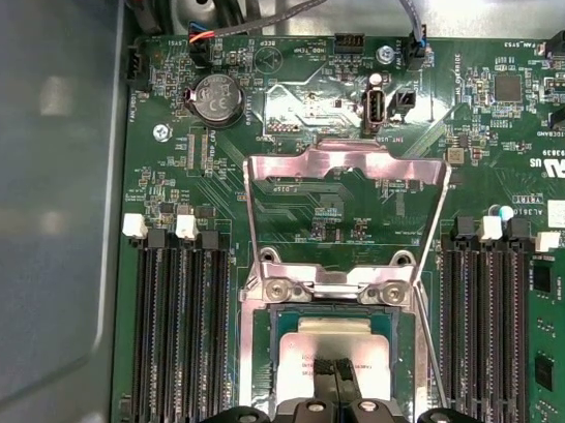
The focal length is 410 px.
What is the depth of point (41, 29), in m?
0.125
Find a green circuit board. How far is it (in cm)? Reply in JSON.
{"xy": [485, 93], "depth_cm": 17.3}
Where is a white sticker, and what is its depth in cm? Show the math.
Position in the image: (564, 212)
Endpoints: (563, 200), (563, 228)
Size in the image = 228 − 200 = 28 px
True size ≈ 1.2 cm
Depth = focal length × true size ÷ size in the image = 410 × 1.2 ÷ 28 = 17.6 cm
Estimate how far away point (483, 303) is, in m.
0.162
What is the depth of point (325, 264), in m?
0.165
